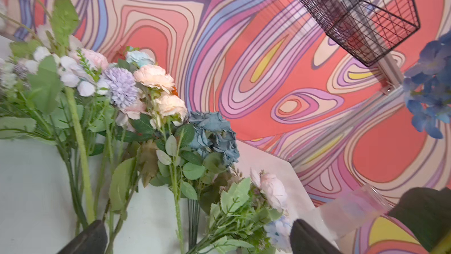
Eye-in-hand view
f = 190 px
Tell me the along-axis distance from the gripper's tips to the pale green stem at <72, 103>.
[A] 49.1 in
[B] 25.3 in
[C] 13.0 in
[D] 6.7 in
D
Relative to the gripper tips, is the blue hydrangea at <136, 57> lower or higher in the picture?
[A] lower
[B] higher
B
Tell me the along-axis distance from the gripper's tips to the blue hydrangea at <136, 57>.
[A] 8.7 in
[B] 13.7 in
B
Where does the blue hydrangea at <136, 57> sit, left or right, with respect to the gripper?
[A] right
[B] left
B
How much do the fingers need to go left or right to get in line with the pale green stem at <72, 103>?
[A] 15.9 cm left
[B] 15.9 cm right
A
